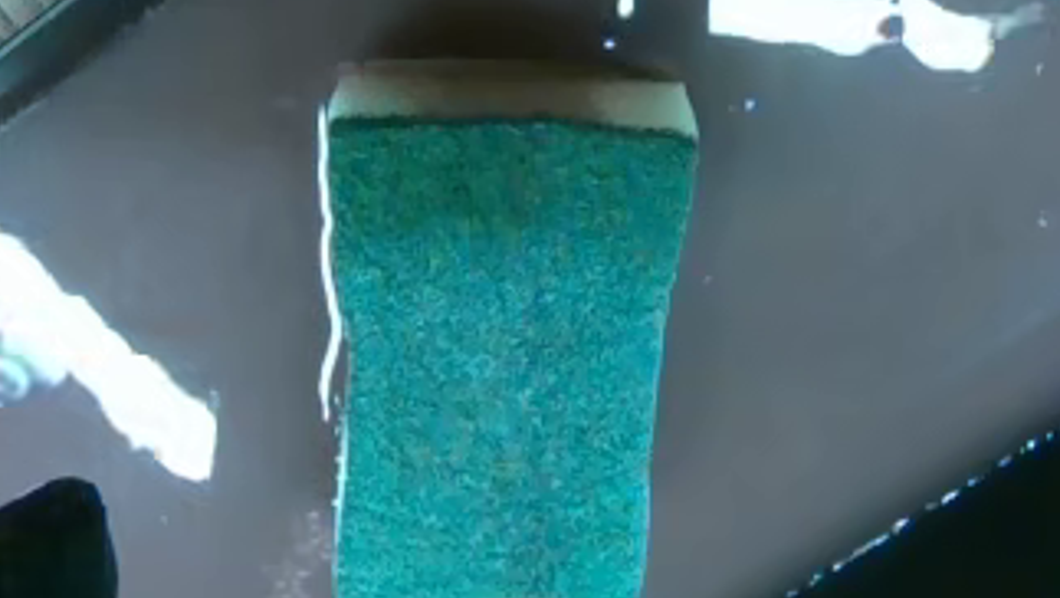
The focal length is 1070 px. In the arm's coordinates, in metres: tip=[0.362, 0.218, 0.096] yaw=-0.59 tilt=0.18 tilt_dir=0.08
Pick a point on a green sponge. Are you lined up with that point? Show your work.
Green sponge: pixel (507, 169)
Where the gripper would land: (558, 236)
Error right in the image ≈ -0.007 m
Error up in the image ≈ 0.011 m
Image right, in the arm's axes = (cos(yaw), sin(yaw)) = (cos(-0.59), sin(-0.59)) = (0.831, -0.556)
Image up, in the arm's axes = (-sin(yaw), cos(yaw)) = (0.556, 0.831)
Move = error right × image right + error up × image up = -0.007 × (0.831, -0.556) + 0.011 × (0.556, 0.831) = (0.000, 0.013) m
New position = tip + move = (0.362, 0.218) + (0.000, 0.013) = (0.362, 0.231) m
Length of the move = √(0.000² + 0.013²) = 0.013 m
Lined up (within 0.02 m)? 0.013 < 0.02, so yes
